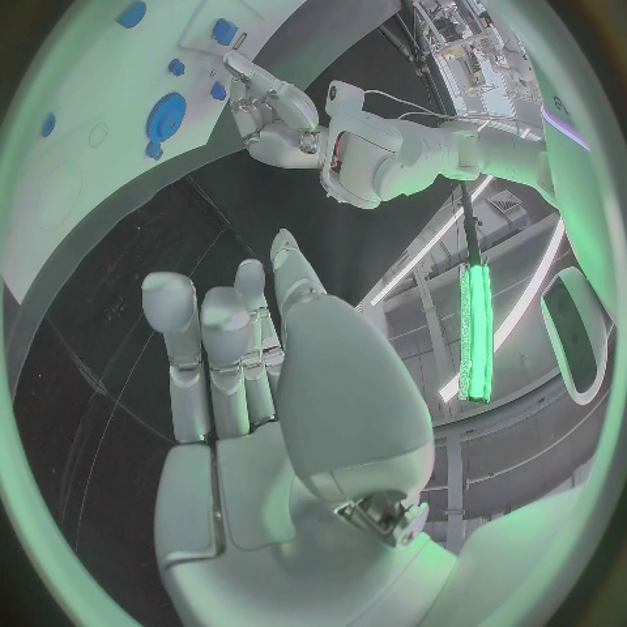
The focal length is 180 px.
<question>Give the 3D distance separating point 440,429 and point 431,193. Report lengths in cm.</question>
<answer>About 169 cm.</answer>
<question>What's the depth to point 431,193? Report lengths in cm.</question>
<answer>About 104 cm.</answer>
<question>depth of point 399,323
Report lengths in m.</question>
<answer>About 3.08 m.</answer>
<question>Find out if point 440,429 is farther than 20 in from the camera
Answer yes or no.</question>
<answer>Yes.</answer>
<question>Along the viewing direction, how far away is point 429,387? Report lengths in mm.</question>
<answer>About 2196 mm.</answer>
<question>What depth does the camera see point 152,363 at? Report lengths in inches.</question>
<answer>About 21 in.</answer>
